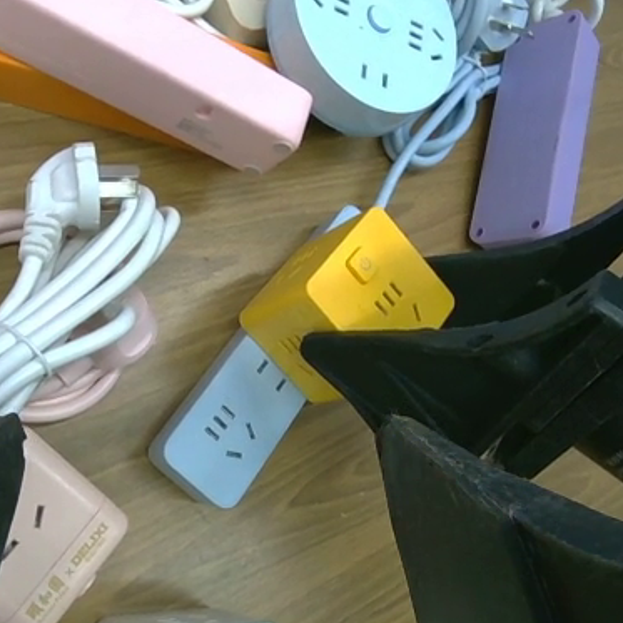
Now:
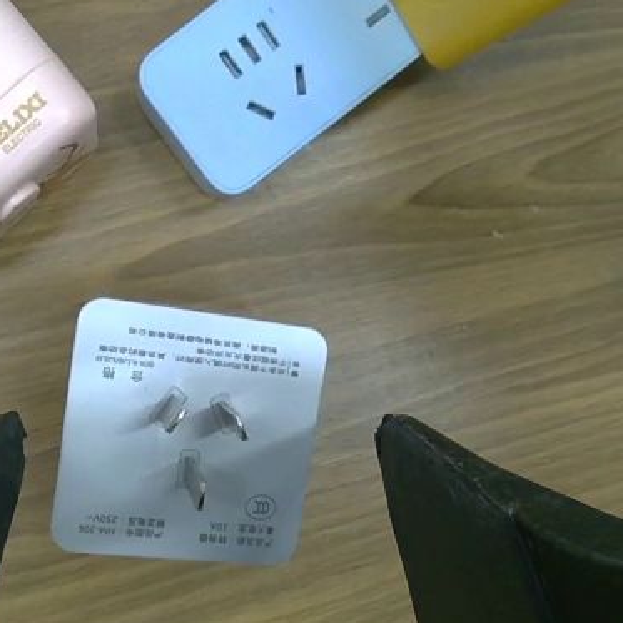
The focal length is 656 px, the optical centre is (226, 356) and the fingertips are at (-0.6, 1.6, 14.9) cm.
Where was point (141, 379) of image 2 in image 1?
out of view
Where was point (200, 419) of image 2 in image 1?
out of view
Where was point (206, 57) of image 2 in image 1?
[198, 433]
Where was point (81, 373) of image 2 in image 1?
out of view
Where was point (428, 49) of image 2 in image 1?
[310, 396]
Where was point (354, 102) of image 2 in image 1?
[280, 435]
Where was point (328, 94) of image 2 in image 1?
[266, 435]
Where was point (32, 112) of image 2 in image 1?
[100, 535]
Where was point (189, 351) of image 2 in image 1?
out of view
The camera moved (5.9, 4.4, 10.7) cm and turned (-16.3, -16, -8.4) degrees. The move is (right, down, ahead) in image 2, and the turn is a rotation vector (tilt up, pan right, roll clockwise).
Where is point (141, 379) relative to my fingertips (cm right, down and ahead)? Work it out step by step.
Same point in image 1: out of view, so can't triangulate
Depth by eye ≈ 14.8 cm
Right of the camera = (x − centre x) × depth ÷ focal length = (141 − 226) × 14.8 ÷ 656 = -1.9 cm
Down from the camera = (y − centre y) × depth ÷ focal length = (379 − 356) × 14.8 ÷ 656 = 0.5 cm
Offset = (right, down, depth) − fingertips = (-1.9, 0.5, 14.8) − (-0.6, 1.6, 14.9) = (-1.3, -1.1, -0.1) cm
Between the fingers? maybe
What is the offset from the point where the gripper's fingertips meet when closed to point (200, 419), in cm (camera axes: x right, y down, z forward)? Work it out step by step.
Same point in image 1: out of view, so can't triangulate
Depth by eye ≈ 15.1 cm
Right of the camera = (x − centre x) × depth ÷ focal length = (200 − 226) × 15.1 ÷ 656 = -0.6 cm
Down from the camera = (y − centre y) × depth ÷ focal length = (419 − 356) × 15.1 ÷ 656 = 1.5 cm
Offset = (right, down, depth) − fingertips = (-0.6, 1.5, 15.1) − (-0.6, 1.6, 14.9) = (0.0, -0.1, 0.2) cm
Between the fingers? yes
